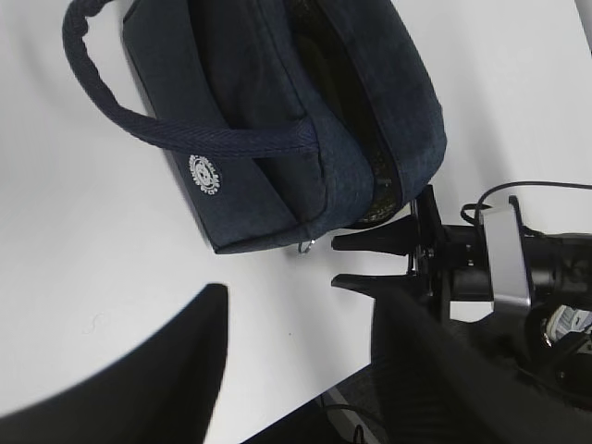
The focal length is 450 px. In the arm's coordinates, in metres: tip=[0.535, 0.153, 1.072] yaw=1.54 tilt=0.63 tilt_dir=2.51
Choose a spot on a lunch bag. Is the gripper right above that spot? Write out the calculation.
Lunch bag: pixel (299, 124)
Where the gripper would land: (163, 285)
Offset right in the image ≈ 0.040 m
Offset up in the image ≈ 0.091 m
Image right, in the arm's axes = (cos(yaw), sin(yaw)) = (cos(1.54), sin(1.54)) = (0.031, 1.000)
Image up, in the arm's axes = (-sin(yaw), cos(yaw)) = (-1.000, 0.031)
Move = offset right × image right + offset up × image up = 0.040 × (0.031, 1.000) + 0.091 × (-1.000, 0.031) = (-0.090, 0.043) m
New position = tip + move = (0.535, 0.153) + (-0.090, 0.043) = (0.445, 0.196) m
Distance to move = √((-0.090)² + 0.043²) = 0.100 m
Lined up (within 0.02 m)? 0.100 ≥ 0.02, so no
